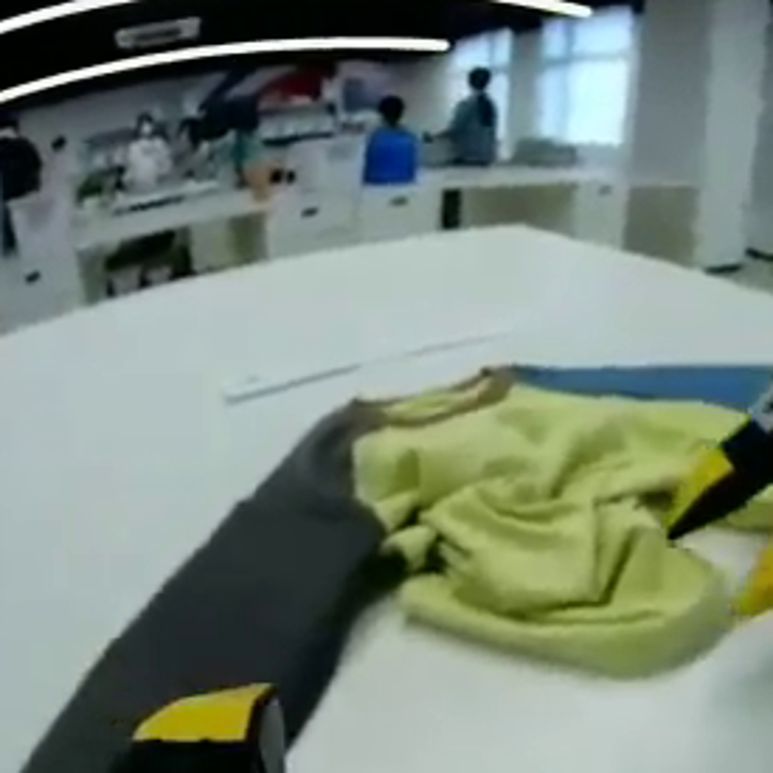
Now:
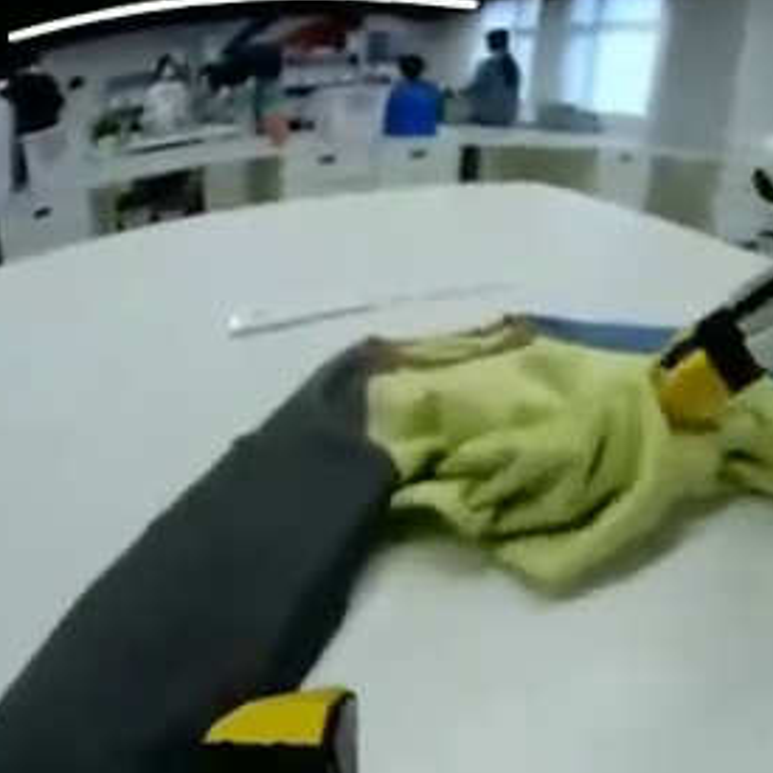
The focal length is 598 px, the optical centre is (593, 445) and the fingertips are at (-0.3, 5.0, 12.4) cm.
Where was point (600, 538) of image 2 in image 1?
[580, 582]
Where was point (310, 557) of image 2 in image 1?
[305, 618]
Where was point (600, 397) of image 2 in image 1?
[578, 444]
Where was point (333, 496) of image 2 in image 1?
[324, 557]
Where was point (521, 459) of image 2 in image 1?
[502, 511]
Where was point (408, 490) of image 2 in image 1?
[391, 543]
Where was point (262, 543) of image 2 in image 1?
[261, 606]
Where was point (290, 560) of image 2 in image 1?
[287, 621]
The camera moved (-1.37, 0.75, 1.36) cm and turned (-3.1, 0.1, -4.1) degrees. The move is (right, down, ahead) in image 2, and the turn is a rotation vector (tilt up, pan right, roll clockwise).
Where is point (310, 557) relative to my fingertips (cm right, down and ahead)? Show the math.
Match in image 1: (305, 618)
Lens distortion: too large to triangulate
Estimated depth ≈ 22.3 cm
Right of the camera ≈ -11.6 cm
Down from the camera ≈ 4.6 cm
Offset = (right, down, depth) − fingertips = (-11.6, 4.6, 22.3) − (-0.3, 5.0, 12.4) = (-11.3, -0.4, 9.9) cm
Between the fingers? no
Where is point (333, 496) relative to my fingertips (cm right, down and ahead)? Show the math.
Match in image 1: (324, 557)
Lens distortion: too large to triangulate
Estimated depth ≈ 25.2 cm
Right of the camera ≈ -11.8 cm
Down from the camera ≈ 2.3 cm
Offset = (right, down, depth) − fingertips = (-11.8, 2.3, 25.2) − (-0.3, 5.0, 12.4) = (-11.5, -2.7, 12.8) cm
Between the fingers? no
